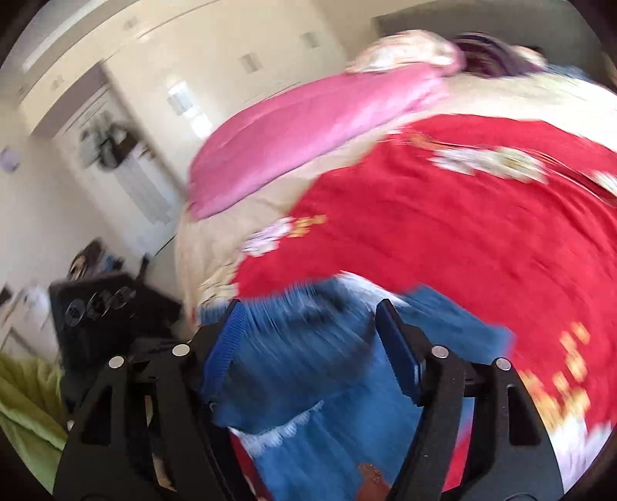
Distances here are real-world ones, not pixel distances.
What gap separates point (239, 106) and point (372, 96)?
1.840 meters

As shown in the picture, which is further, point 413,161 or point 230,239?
point 230,239

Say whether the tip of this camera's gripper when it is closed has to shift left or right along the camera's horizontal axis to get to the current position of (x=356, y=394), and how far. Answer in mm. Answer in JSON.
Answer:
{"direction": "right", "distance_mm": 39}

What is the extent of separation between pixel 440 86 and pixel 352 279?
0.910m

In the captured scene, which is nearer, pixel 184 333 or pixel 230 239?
pixel 230 239

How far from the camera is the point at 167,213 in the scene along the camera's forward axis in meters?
2.437

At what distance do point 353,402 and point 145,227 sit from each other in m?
2.937

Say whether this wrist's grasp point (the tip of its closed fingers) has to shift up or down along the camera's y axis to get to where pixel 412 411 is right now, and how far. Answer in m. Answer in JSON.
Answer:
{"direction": "down", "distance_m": 0.091}

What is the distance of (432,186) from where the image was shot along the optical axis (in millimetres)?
308

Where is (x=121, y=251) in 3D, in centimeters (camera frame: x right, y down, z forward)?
(-223.5, 5.6, 219.3)

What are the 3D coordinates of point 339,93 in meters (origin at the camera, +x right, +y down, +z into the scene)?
(0.103, -0.507, 0.668)

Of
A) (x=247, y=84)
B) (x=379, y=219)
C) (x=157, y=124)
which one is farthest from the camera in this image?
(x=247, y=84)

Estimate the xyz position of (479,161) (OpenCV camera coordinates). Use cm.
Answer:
(29.4, -14.6, 31.1)

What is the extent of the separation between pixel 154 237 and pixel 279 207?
2602 mm

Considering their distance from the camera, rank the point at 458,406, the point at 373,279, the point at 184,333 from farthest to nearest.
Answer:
the point at 184,333
the point at 373,279
the point at 458,406

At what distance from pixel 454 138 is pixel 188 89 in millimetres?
2284

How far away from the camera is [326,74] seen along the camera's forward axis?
7.415ft

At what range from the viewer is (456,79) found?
838 millimetres

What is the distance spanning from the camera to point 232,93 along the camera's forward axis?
1883 mm

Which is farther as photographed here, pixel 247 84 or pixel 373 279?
pixel 247 84

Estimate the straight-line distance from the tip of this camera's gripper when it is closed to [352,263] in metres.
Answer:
0.178

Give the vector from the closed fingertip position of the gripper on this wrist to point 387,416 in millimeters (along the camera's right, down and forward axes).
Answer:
(61, 97, 15)

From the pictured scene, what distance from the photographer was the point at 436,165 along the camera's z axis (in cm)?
35.2

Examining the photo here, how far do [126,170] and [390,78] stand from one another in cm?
263.2

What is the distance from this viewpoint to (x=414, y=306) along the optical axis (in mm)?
190

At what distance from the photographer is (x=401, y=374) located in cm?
7.9

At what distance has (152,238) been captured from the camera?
2.419 m
